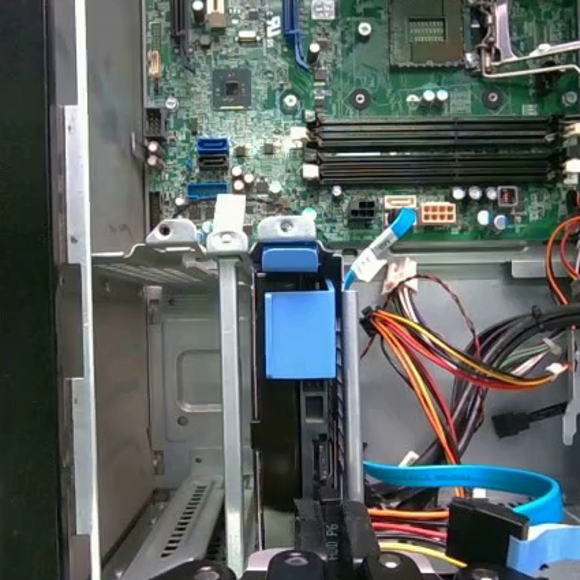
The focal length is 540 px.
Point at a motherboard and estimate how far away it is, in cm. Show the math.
Position in the image: (332, 103)
Edge pixels: (146, 114), (576, 114)
Apparent span = 576 - 146 = 430 px
True span: about 23.8 cm
Distance = focal length * true span / apparent span = 540 * 23.8 / 430 = 29.9 cm
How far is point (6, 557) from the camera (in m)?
0.144
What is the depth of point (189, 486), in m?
0.296
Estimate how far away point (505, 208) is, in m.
0.299
